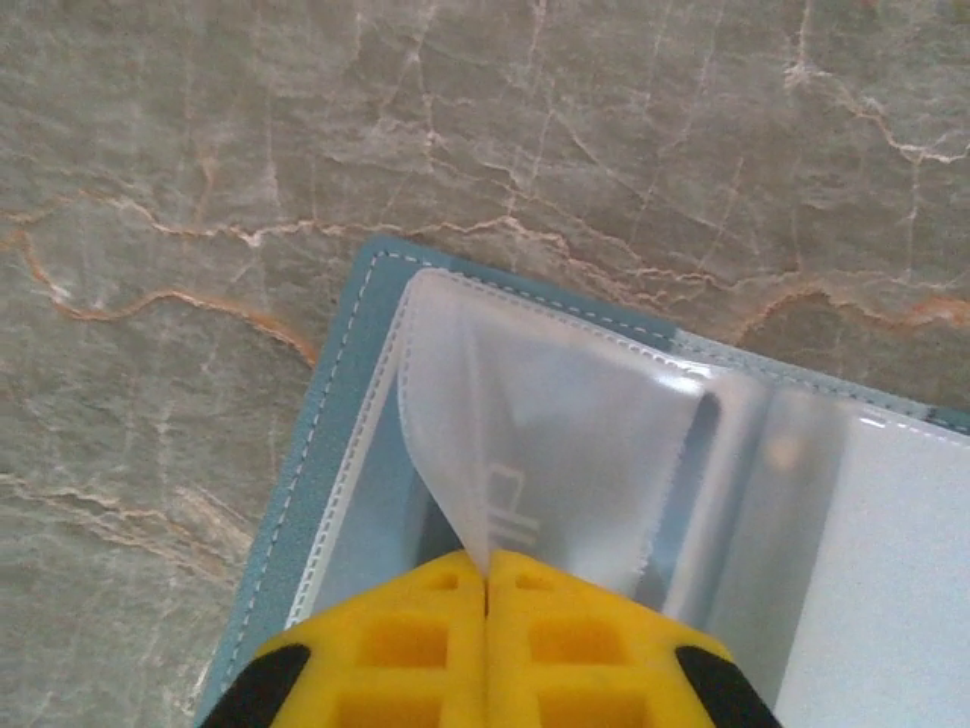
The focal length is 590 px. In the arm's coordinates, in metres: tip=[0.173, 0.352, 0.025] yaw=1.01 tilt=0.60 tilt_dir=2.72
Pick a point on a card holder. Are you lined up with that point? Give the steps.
Card holder: at (607, 457)
Spot straight below the gripper: (498, 568)
Offset right in the picture ≈ 0.019 m
Offset up in the picture ≈ 0.019 m
Picture right, in the arm's axes = (cos(yaw), sin(yaw)) = (cos(1.01), sin(1.01)) = (0.532, 0.847)
Picture up, in the arm's axes = (-sin(yaw), cos(yaw)) = (-0.847, 0.532)
Move = offset right × picture right + offset up × picture up = 0.019 × (0.532, 0.847) + 0.019 × (-0.847, 0.532) = (-0.006, 0.026) m
Target = tip + move = (0.173, 0.352) + (-0.006, 0.026) = (0.167, 0.378) m
Distance to move = √((-0.006)² + 0.026²) = 0.027 m
Lined up (within 0.02 m)? 0.027 ≥ 0.02, so no
